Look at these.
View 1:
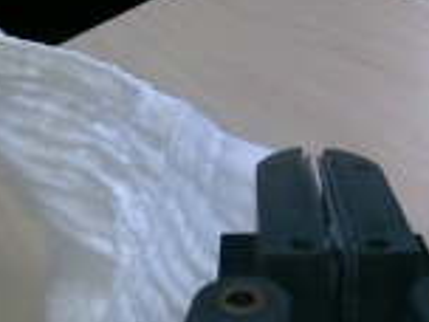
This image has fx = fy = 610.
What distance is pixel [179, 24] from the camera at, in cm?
61.3cm.
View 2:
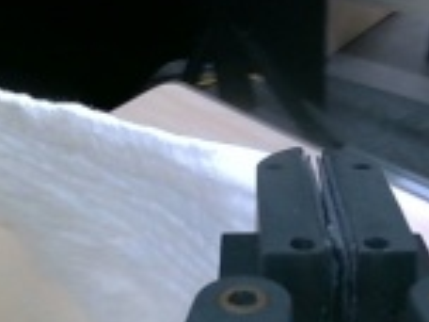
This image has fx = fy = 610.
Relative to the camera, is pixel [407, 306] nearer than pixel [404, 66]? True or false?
True.
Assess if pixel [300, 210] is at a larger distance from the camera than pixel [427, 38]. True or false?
False.
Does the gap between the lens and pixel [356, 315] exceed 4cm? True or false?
True.
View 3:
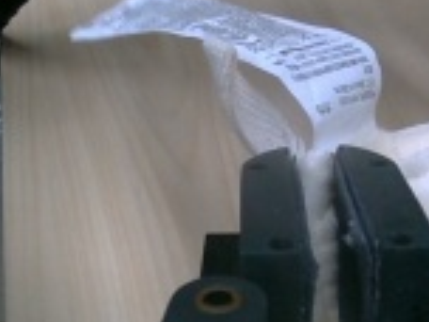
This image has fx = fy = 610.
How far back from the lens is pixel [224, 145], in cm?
22.5cm.
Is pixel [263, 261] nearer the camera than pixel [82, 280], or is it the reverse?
Pixel [263, 261].
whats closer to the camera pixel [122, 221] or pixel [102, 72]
Pixel [122, 221].
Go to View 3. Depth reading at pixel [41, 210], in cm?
23.2cm.
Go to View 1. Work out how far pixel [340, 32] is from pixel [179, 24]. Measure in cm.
16.8cm.
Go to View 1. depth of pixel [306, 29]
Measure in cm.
54.6cm.
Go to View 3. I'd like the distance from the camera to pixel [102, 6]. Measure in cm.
30.6cm.
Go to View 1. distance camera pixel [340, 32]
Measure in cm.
53.0cm.
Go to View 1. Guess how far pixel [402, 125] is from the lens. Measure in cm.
42.0cm.
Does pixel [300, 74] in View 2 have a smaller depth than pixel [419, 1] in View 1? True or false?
False.
